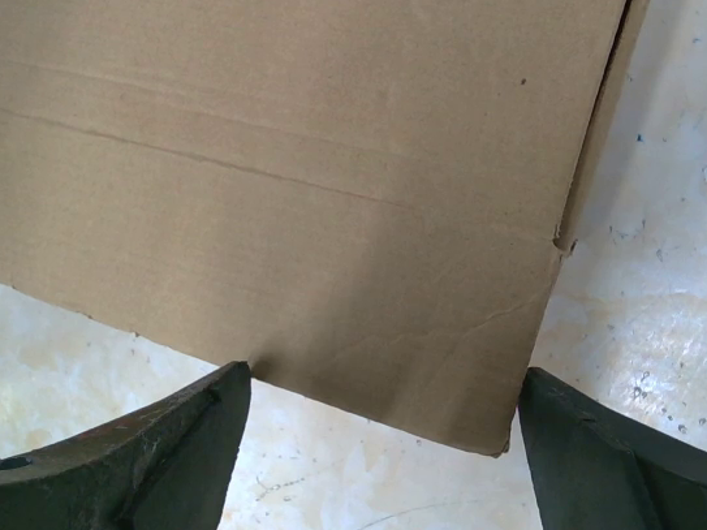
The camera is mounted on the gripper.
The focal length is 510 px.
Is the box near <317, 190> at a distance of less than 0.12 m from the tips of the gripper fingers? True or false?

True.

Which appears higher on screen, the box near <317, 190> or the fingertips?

The box near <317, 190>.

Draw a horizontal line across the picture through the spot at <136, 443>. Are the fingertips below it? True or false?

False.

